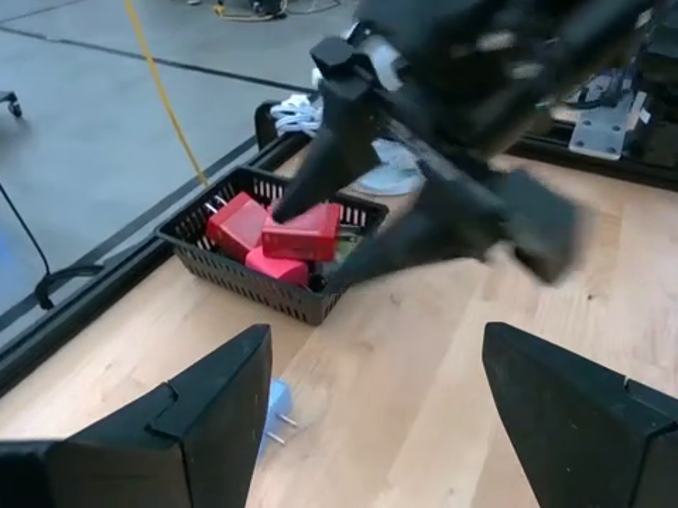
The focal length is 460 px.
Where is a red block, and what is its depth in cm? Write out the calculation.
Position in the image: (298, 239)
Edge pixels: (263, 232), (338, 232)
Size in the image = 338 - 263 = 75 px
Actual size ≈ 5.5 cm
Depth = focal length × actual size / size in the image = 460 × 5.5 / 75 = 33.7 cm
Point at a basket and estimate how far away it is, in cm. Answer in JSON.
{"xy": [308, 305], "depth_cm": 32.7}
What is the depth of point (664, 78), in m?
0.42
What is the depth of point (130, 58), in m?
3.40
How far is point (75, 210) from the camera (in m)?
1.98
